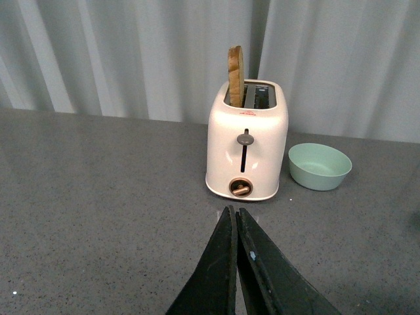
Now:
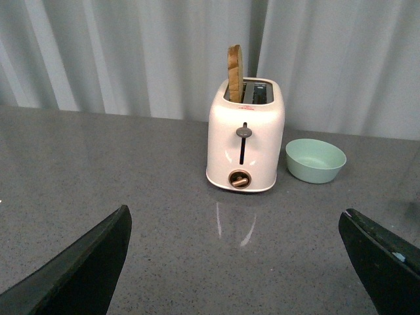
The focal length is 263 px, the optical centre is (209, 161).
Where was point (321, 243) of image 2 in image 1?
[327, 256]
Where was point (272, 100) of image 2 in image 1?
[275, 104]
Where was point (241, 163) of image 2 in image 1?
[242, 171]
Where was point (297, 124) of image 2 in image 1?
[300, 126]
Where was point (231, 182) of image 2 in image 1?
[232, 191]
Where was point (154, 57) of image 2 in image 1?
[152, 58]
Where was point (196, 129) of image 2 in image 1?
[195, 132]
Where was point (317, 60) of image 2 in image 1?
[320, 60]
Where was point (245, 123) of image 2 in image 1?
[246, 129]
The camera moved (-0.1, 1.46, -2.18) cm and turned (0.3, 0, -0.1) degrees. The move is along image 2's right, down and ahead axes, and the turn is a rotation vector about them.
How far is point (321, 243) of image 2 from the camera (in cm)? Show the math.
In image 1: (327, 256)
Lens distortion: small
With the camera's turn undone = (327, 256) rotated by (-0.3, 0, 0.1) degrees = (327, 258)
Parallax in y = 258 − 243 = 15 px
Pixels from centre = 258 − 161 = 97 px
Depth = (focal length × move down − pixels from centre × move ahead) / parallax = (263 × 1.46 − 97 × (-2.18)) / 15 = (383.98 − (-211.46)) / 15 = 595.44 / 15 = 39.7 cm
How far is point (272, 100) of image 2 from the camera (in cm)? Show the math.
In image 1: (275, 104)
Lens distortion: small
With the camera's turn undone = (275, 104) rotated by (-0.3, 0, 0.1) degrees = (275, 106)
Parallax in y = 106 − 100 = 6 px, too small to triangulate
Depth ≈ 45.2 cm
